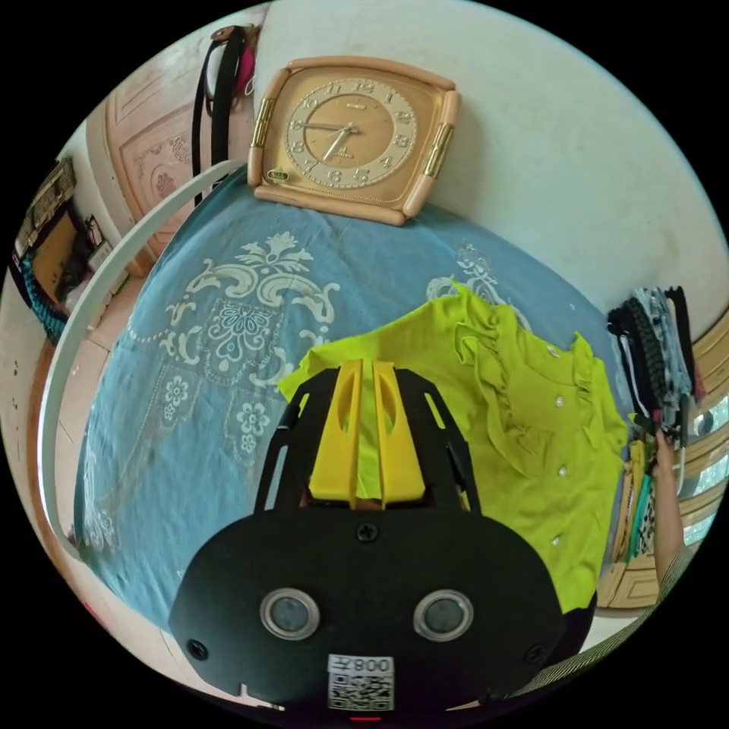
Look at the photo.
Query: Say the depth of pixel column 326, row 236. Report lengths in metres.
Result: 0.330 m.
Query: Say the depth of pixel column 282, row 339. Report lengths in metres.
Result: 0.252 m.
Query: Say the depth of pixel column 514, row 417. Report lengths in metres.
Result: 0.262 m.
